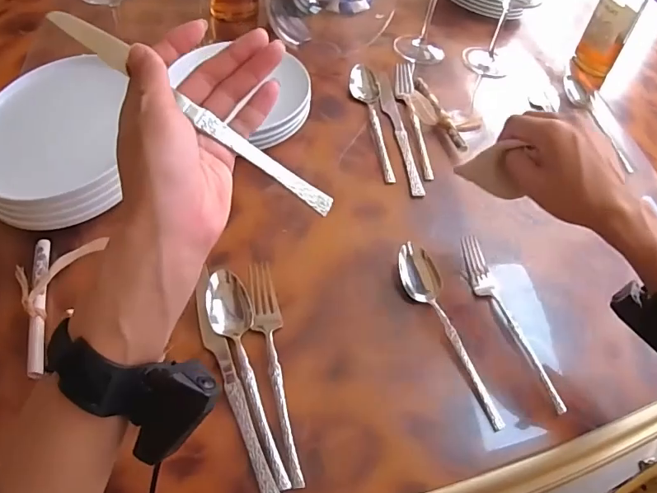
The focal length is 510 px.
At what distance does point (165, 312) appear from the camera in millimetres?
261

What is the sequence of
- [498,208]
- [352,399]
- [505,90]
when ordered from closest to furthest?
[352,399] → [498,208] → [505,90]

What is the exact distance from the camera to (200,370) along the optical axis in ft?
0.887

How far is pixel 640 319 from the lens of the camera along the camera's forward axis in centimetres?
36.9

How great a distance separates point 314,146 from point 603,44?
0.534 metres

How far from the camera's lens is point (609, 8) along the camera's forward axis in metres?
0.660

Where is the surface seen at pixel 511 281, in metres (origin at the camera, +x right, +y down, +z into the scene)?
(0.182, 0.036, 0.484)

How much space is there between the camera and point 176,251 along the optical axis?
257 mm

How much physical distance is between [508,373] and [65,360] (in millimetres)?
361

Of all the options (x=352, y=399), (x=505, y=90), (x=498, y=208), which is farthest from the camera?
(x=505, y=90)

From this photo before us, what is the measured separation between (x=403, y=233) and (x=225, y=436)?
0.267 m

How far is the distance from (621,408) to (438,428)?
19.6 cm

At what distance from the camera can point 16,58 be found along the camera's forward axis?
62.7 cm

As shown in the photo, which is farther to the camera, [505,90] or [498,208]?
[505,90]

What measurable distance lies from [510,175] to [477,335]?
15.2cm

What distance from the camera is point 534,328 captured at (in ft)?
1.500

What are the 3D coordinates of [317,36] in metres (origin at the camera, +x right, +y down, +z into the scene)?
(-0.021, -0.321, 0.734)

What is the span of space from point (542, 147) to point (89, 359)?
35.0 cm

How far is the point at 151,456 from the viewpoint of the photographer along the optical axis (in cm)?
27.3

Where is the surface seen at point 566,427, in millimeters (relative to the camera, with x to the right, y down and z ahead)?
(215, 168, 409)

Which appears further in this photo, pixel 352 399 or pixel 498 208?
pixel 498 208

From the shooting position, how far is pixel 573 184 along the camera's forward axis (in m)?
0.357
